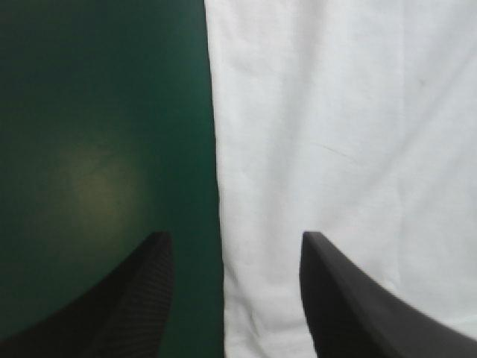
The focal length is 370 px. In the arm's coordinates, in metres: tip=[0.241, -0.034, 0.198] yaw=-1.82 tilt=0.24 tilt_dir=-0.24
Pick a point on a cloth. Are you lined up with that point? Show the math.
Cloth: at (345, 104)
Spot straight below the gripper: (238, 186)
Offset right in the image ≈ 0.069 m
Offset up in the image ≈ 0.052 m
Image right, in the arm's axes = (cos(yaw), sin(yaw)) = (cos(-1.82), sin(-1.82)) = (-0.247, -0.969)
Image up, in the arm's axes = (-sin(yaw), cos(yaw)) = (0.969, -0.247)
Move = offset right · image right + offset up · image up = 0.069 · (-0.247, -0.969) + 0.052 · (0.969, -0.247) = (0.033, -0.080) m
Goal = tip + move = (0.241, -0.034) + (0.033, -0.080) = (0.274, -0.114) m
Distance to move = √(0.033² + (-0.080)²) = 0.087 m
Lined up (within 0.02 m)? 0.087 ≥ 0.02, so no
